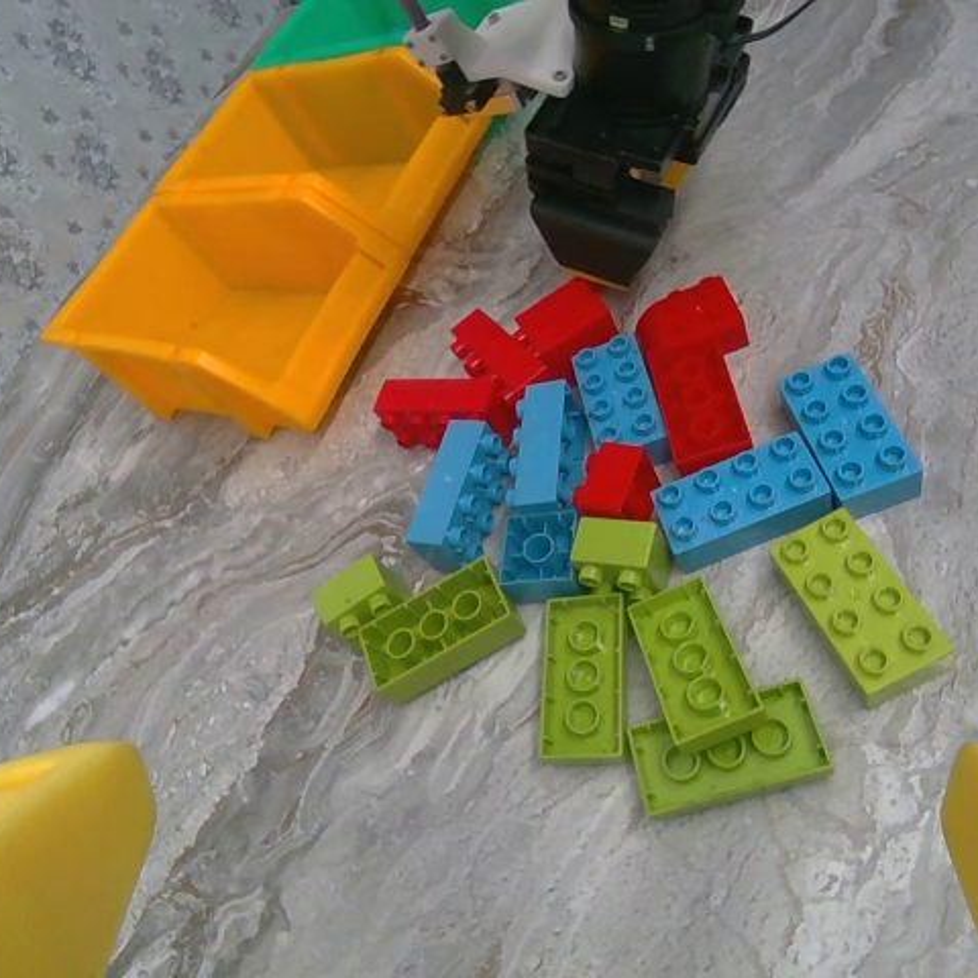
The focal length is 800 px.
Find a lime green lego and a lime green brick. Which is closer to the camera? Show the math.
Lime green lego: pixel (887, 642), depth ≈ 26.4 cm
Lime green brick: pixel (585, 667), depth ≈ 30.9 cm
Comparison: 26.4 < 30.9
Closer: lime green lego
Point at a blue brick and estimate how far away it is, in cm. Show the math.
Position in the image: (761, 494)
Edge pixels: (667, 533), (820, 471)
Apparent size = √((820 - 667)² + (533 - 471)²) = 165 px
Physical size ≈ 6.2 cm
Depth = focal length · physical size / apparent size = 800 · 6.2 / 165 = 30.1 cm
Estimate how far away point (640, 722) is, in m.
0.299
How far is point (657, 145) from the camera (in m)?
0.320
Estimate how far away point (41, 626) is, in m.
0.449
